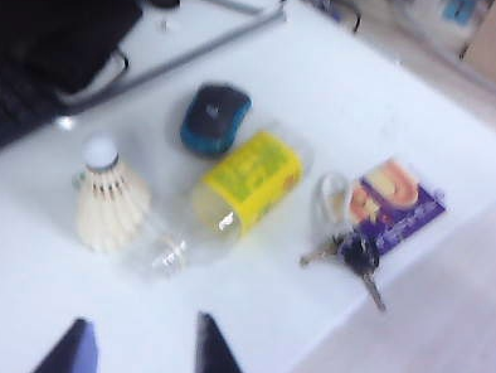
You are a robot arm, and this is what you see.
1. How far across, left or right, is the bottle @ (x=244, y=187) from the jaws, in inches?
That's 1.6 in to the right.
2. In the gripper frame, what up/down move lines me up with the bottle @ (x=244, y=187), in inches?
Shift 8.3 in down.
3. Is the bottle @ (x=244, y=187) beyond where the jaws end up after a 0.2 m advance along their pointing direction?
yes
